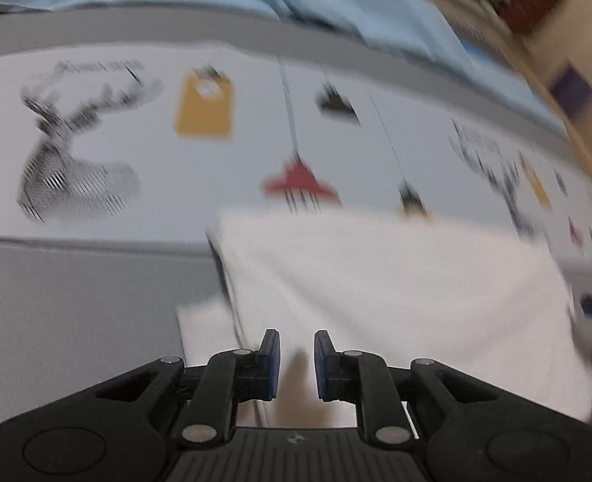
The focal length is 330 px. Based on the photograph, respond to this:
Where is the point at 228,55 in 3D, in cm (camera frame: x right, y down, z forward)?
(-9.4, -25.8, 40.5)

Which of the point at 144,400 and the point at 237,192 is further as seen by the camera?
the point at 237,192

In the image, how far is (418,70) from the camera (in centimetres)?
58.5

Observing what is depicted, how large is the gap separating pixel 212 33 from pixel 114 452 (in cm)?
53.4

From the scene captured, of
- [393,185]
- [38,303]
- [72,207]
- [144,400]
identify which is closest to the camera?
[144,400]

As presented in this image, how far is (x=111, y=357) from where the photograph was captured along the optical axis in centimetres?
19.7

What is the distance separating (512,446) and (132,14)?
0.639 meters

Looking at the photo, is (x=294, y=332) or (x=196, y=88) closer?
(x=294, y=332)

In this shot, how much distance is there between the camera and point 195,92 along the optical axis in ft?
1.137

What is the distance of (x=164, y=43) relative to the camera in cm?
38.3

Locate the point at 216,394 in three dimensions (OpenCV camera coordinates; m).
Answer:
(-0.020, 0.038, 0.075)

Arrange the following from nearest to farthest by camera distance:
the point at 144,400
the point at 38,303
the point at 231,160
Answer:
the point at 144,400, the point at 38,303, the point at 231,160

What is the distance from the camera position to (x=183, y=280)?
0.242 metres

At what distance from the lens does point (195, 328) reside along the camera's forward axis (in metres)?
0.227

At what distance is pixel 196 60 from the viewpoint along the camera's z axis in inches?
14.94

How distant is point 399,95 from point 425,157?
0.466 ft

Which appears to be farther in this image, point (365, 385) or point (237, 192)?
point (237, 192)

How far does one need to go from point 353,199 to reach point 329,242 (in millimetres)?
68

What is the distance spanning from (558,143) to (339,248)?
3.211ft

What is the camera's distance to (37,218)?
221 millimetres

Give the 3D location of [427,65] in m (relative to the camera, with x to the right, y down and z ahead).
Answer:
(0.285, -0.387, 0.615)

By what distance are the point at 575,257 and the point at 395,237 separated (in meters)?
0.473

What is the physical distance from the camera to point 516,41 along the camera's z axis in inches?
43.41
